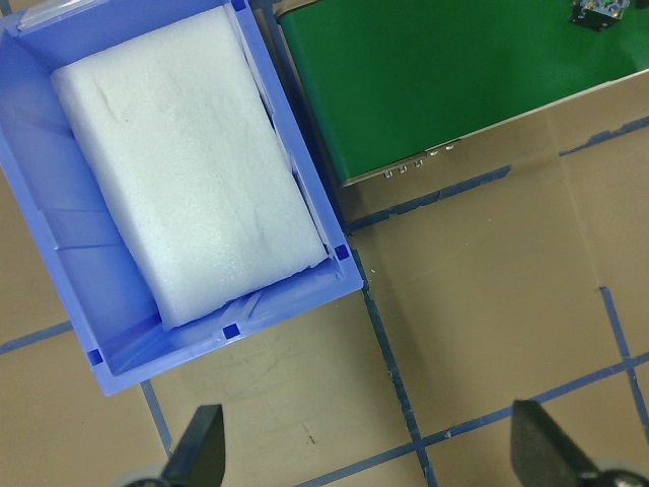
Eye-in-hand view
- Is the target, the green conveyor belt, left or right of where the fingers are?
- right
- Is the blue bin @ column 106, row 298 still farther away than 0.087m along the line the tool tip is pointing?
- yes
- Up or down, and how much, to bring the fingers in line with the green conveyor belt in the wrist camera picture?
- up 0.175m
